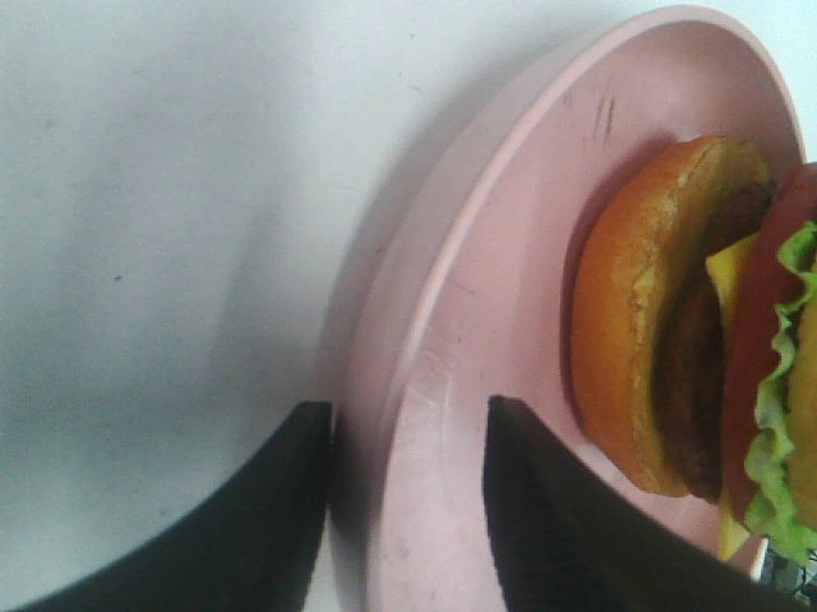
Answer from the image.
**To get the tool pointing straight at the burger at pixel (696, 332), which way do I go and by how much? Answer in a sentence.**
Aiming the tool tip at the burger at pixel (696, 332) without moving forward requires 68 millimetres right and 8 millimetres up.

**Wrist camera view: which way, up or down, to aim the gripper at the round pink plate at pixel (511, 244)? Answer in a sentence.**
In the wrist camera image, pointing straight at the round pink plate at pixel (511, 244) requires the gripper to move up.

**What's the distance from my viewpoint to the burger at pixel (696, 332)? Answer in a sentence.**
The camera is separated from the burger at pixel (696, 332) by 150 millimetres.

